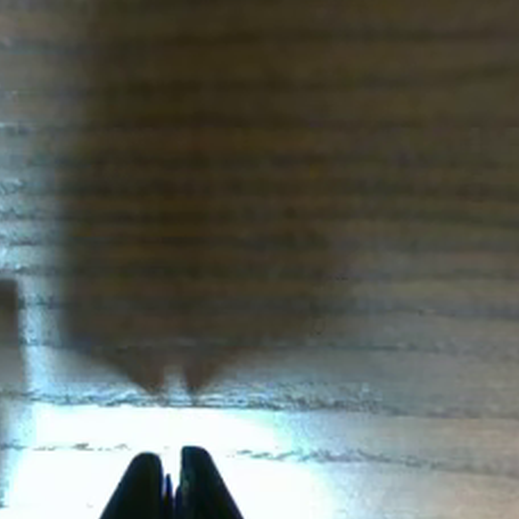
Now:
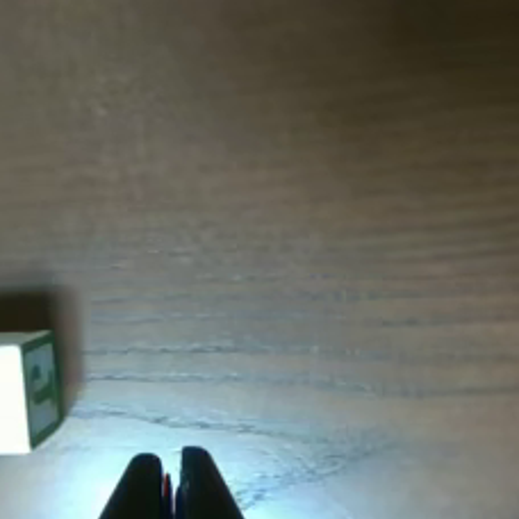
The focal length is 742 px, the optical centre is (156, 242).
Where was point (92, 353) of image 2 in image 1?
[39, 400]
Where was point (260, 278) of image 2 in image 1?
[392, 279]
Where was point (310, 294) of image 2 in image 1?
[486, 314]
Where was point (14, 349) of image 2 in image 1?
out of view
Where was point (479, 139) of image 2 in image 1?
out of view
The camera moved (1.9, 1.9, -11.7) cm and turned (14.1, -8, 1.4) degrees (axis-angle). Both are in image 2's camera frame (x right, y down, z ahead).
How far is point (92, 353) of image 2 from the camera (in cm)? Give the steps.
Match in image 1: (39, 400)
Lens distortion: small
Without the rotation = (39, 400) rotated by (-14.1, 8, -1.4) degrees = (145, 604)
Parallax in y = 604 - 353 = 251 px
Pixels from centre = 604 - 242 = 362 px
Depth = (focal length * move down - pixels from centre * move ahead) / parallax = (742 * 1.9 - 362 * (-11.7)) / 251 = (1409.8 - (-4235.4)) / 251 = 5645.2 / 251 = 22.5 cm
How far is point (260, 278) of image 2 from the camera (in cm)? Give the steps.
Match in image 1: (392, 279)
Lens distortion: small
Without the rotation = (392, 279) rotated by (-14.1, 8, -1.4) degrees = (530, 469)
Parallax in x = 530 - 260 = 270 px
Pixels from centre = 530 - 156 = 374 px
Depth = (focal length * move right - pixels from centre * move ahead) / parallax = (742 * 1.9 - 374 * (-11.7)) / 270 = (1409.8 - (-4375.8)) / 270 = 5785.6 / 270 = 21.4 cm
